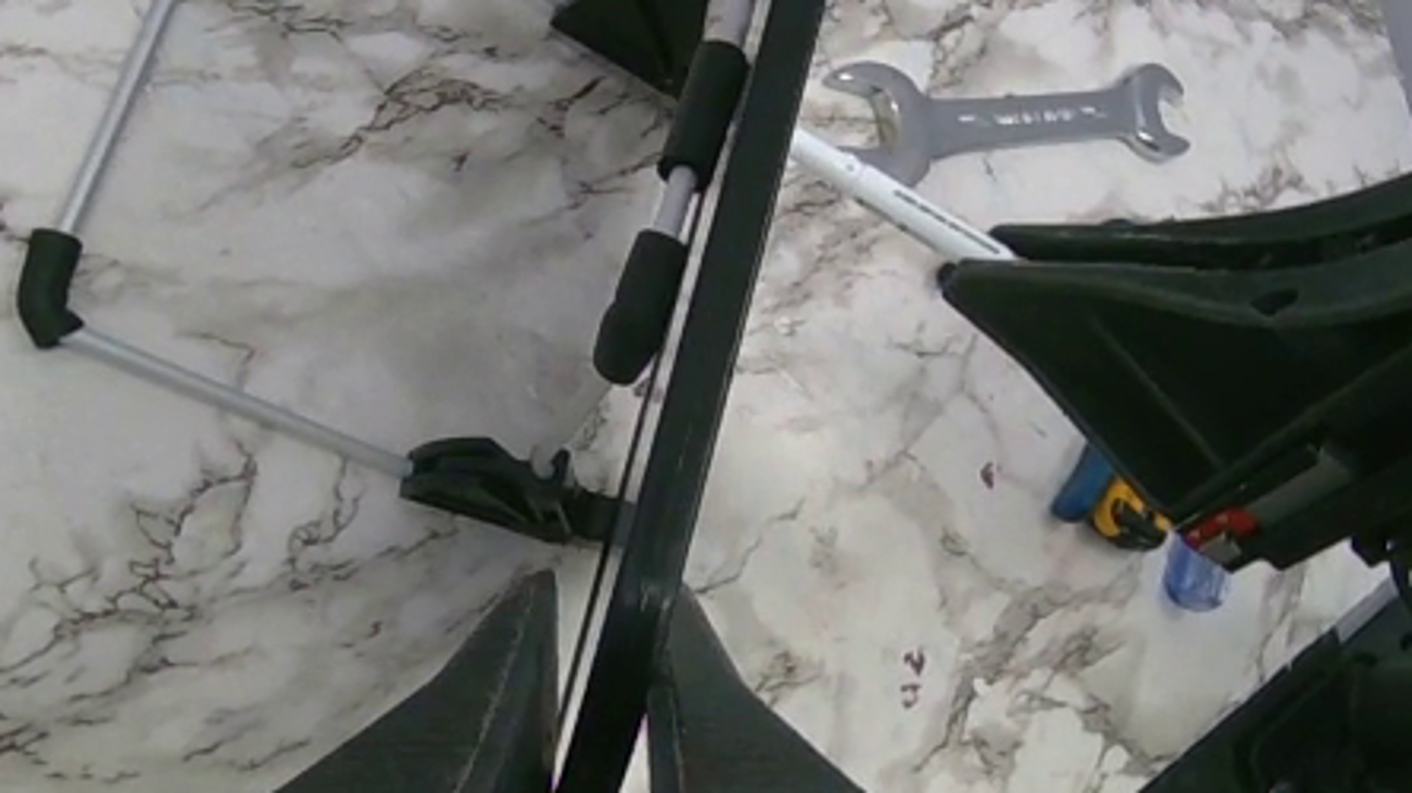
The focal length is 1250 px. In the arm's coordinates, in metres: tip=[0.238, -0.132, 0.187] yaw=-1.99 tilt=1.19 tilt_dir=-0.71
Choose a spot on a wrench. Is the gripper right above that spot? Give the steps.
Wrench: pixel (921, 125)
Where the gripper would land: (201, 664)
Offset right in the image ~ 0.237 m
Offset up in the image ~ 0.201 m
Image right, in the arm's axes = (cos(yaw), sin(yaw)) = (cos(-1.99), sin(-1.99)) = (-0.407, -0.913)
Image up, in the arm's axes = (-sin(yaw), cos(yaw)) = (0.913, -0.407)
Move = offset right * image right + offset up * image up = 0.237 * (-0.407, -0.913) + 0.201 * (0.913, -0.407) = (0.087, -0.298) m
Target = tip + move = (0.238, -0.132) + (0.087, -0.298) = (0.325, -0.430) m
Length of the move = sqrt(0.087**2 + (-0.298)**2) = 0.310 m
Lined up (within 0.02 m)? 0.310 >= 0.02, so no
